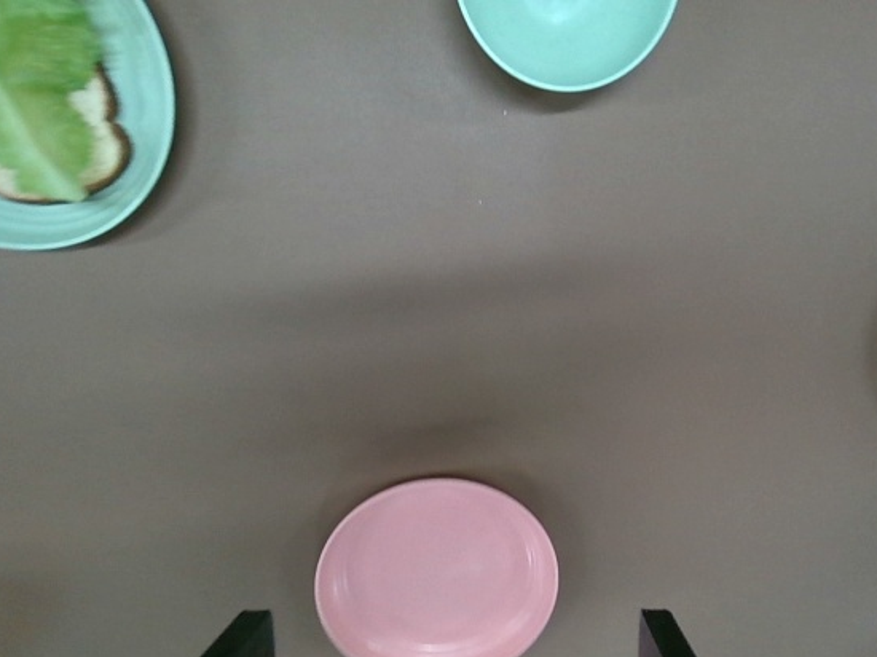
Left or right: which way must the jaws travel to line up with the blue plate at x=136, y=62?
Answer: left
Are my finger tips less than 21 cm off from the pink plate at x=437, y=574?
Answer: no
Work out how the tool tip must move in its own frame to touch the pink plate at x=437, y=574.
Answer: left 4.1 cm, down 12.6 cm and forward 34.9 cm
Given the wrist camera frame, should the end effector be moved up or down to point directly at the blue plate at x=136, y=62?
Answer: up
